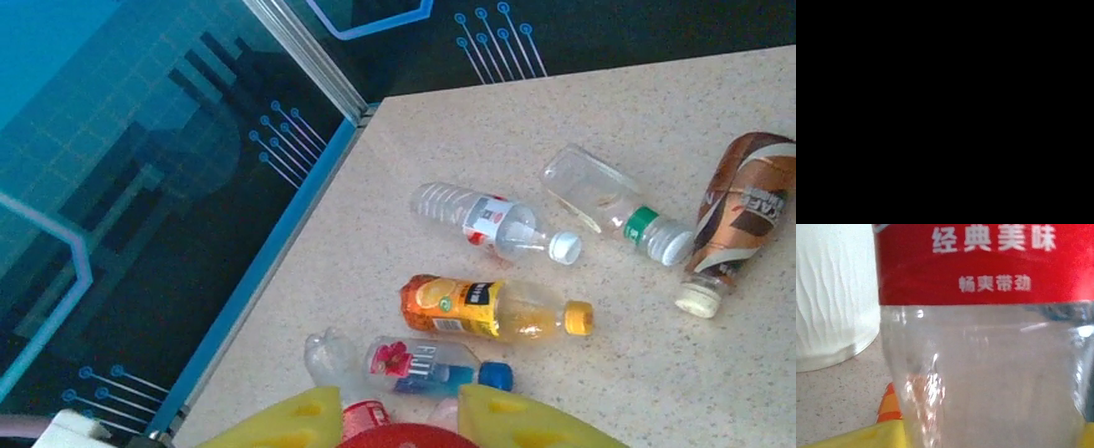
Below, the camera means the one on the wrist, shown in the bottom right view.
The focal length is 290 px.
Which way, and how far, should the hand shift sideways to be centered on the red label seen at [989, 252]? Reply in plain English.
Measured sideways from the fingers, the position of the red label seen at [989, 252] is 0.1 centimeters to the left.
Gripper vs the red label seen at [989, 252] in the camera picture: move up or move down to point straight at it? Reply in plain English.
Going by the hand-eye camera, the hand must shift toward the red label seen at [989, 252] up.
